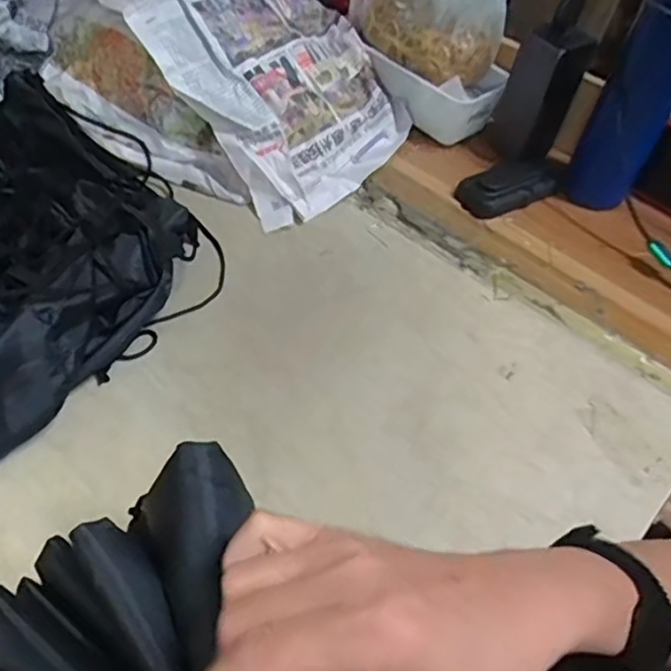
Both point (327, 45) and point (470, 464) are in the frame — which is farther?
point (327, 45)

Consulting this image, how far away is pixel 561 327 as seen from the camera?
56.6 centimetres

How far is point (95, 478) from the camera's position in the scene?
1.465 ft

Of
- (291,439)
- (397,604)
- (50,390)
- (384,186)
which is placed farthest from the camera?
(384,186)

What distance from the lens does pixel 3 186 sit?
606mm

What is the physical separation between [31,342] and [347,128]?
38.3cm

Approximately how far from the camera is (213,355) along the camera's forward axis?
527 mm

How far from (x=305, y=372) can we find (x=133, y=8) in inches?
14.55

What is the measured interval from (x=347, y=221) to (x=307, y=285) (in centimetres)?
9.9

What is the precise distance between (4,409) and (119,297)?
5.04 inches

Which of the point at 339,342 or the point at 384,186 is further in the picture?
the point at 384,186

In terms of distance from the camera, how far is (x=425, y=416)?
1.667ft

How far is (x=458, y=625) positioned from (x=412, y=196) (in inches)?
20.01

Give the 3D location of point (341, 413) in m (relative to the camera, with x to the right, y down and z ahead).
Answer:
(0.004, 0.061, 0.502)

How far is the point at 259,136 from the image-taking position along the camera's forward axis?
2.000 feet

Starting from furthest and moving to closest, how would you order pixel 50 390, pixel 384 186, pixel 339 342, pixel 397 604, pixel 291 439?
pixel 384 186 → pixel 339 342 → pixel 291 439 → pixel 50 390 → pixel 397 604

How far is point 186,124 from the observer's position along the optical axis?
624 mm

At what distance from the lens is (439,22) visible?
0.65 m

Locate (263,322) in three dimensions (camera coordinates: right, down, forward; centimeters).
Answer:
(-6.2, -1.1, 54.5)

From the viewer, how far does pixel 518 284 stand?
59.4 cm

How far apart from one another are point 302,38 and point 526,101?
0.772 ft

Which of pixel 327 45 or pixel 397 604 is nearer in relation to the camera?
pixel 397 604

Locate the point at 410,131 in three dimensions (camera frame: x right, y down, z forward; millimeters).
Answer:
(81, -222, 701)
